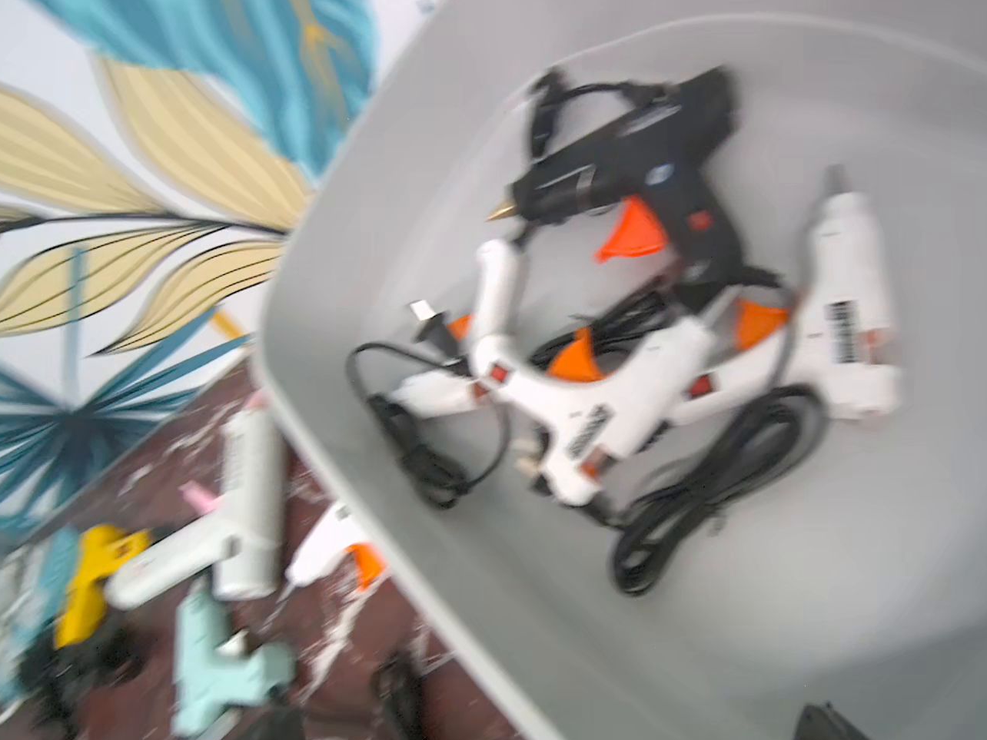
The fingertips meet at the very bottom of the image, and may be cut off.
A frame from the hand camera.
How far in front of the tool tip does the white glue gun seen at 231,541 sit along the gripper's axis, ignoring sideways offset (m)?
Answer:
The approach-axis offset between the TCP and the white glue gun seen at 231,541 is 0.26 metres.
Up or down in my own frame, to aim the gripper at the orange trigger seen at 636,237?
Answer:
For pointing at the orange trigger seen at 636,237, the required vertical shift in the gripper's own frame is up.
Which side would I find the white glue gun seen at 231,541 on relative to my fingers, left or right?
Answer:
To reach the white glue gun seen at 231,541, the hand has to go left.
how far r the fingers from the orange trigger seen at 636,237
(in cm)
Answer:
Straight-line range from the fingertips to the orange trigger seen at 636,237: 27 centimetres.
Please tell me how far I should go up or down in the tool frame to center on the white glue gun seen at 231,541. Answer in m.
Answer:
The gripper's vertical error to the white glue gun seen at 231,541, expressed in its own frame, is 0.15 metres down.
